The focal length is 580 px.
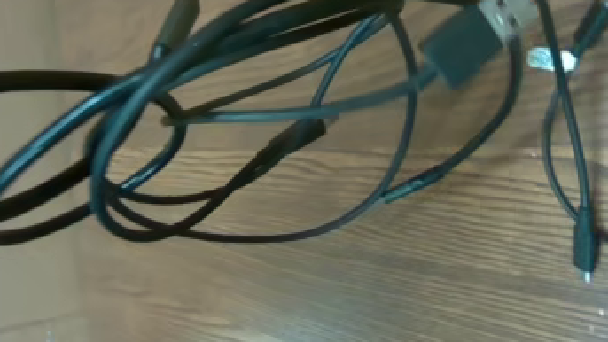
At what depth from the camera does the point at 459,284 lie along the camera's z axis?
350mm

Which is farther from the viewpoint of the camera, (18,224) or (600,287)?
(18,224)

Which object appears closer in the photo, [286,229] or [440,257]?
[440,257]

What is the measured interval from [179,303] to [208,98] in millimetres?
229

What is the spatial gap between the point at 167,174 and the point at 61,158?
0.932 feet

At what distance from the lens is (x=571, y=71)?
0.936ft

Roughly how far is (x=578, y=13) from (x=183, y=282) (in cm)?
46.3

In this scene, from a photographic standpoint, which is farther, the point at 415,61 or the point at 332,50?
the point at 332,50

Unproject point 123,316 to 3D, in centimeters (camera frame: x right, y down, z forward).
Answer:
(-22.7, 18.4, 73.4)

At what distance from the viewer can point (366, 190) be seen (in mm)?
401

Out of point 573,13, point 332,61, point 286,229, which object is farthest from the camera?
point 286,229

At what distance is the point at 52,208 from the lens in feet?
2.653

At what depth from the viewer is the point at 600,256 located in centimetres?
28.3

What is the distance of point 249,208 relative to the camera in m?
0.506

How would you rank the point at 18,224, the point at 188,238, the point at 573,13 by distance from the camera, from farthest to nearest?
the point at 18,224 → the point at 188,238 → the point at 573,13

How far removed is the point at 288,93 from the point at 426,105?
0.433 ft

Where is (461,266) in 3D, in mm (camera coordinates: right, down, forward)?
(97, 59, 347)

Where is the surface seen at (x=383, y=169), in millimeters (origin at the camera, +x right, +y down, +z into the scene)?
(54, -1, 387)

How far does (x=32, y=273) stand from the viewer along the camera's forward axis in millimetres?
799

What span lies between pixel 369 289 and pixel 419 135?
0.120 m

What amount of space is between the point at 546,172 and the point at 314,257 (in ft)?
0.663

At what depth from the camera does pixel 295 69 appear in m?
0.443

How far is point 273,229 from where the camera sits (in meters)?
0.483
